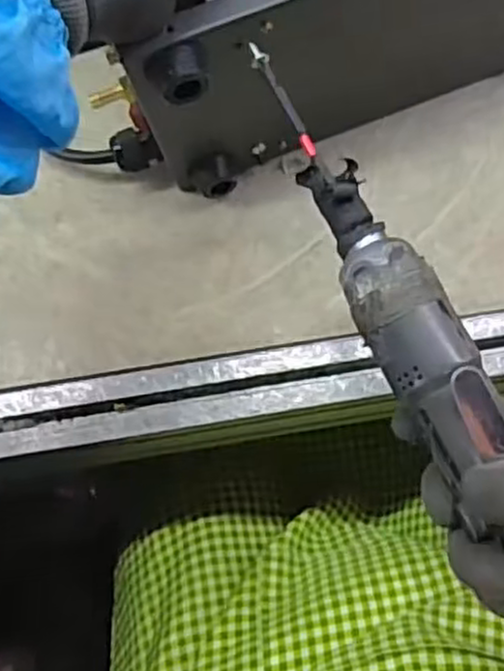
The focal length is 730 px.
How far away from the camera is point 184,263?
18.90 inches

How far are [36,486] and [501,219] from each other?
61.9 centimetres

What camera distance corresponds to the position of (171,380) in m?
0.457

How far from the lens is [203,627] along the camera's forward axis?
518mm

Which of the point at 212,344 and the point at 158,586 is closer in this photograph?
the point at 212,344

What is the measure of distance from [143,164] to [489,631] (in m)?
0.363

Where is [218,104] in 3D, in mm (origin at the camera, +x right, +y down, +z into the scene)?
(-21, -144, 447)

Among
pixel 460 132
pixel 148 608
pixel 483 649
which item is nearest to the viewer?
pixel 483 649

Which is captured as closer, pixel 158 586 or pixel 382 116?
pixel 382 116

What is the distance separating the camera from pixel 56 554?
855 mm

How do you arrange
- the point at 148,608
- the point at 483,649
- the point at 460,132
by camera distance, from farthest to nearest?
the point at 148,608, the point at 460,132, the point at 483,649

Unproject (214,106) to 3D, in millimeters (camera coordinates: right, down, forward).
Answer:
(-23, -142, 447)

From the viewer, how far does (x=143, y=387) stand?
459 mm

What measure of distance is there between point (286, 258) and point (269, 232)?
0.022 metres

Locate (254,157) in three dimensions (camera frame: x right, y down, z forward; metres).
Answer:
(0.002, -0.118, 0.476)

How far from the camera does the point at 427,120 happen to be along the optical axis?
486 mm

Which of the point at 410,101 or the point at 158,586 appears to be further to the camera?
the point at 158,586

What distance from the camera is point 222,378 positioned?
0.454 m

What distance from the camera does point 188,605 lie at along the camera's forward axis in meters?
0.527

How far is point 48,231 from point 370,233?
0.253 meters

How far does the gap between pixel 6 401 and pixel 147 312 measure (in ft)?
0.325

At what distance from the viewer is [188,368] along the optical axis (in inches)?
18.11

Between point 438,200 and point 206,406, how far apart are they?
0.200m
